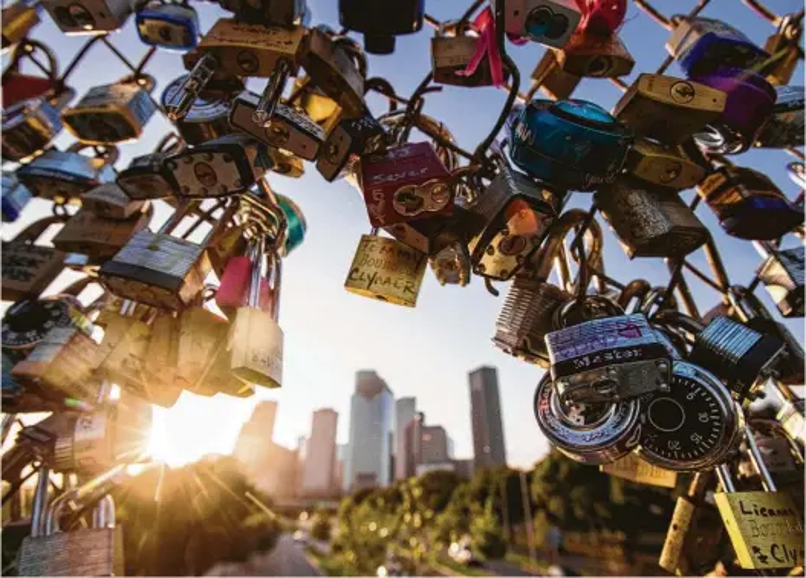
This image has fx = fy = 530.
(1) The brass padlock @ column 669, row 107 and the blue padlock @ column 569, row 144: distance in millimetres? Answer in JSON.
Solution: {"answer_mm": 53}
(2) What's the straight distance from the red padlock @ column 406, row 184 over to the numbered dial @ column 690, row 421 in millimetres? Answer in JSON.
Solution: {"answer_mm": 149}
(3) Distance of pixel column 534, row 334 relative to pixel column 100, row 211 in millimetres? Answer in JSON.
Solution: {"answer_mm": 267}
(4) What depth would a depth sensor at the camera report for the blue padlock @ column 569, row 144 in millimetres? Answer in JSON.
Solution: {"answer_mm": 208}
